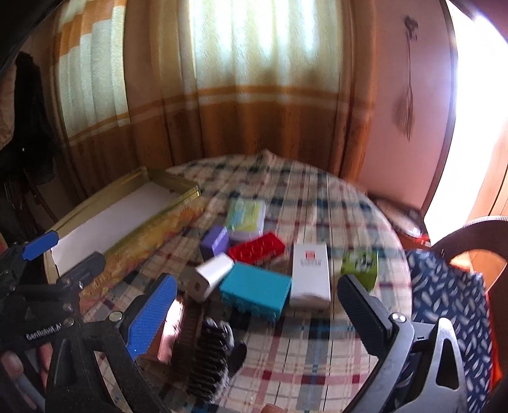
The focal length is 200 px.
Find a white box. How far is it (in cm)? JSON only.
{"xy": [311, 275], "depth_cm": 19.2}
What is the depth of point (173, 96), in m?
0.63
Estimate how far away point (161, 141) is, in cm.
72.6
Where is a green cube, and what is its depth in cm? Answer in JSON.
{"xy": [360, 264], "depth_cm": 18.7}
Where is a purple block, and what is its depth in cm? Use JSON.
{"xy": [216, 241], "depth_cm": 22.2}
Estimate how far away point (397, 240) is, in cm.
24.1
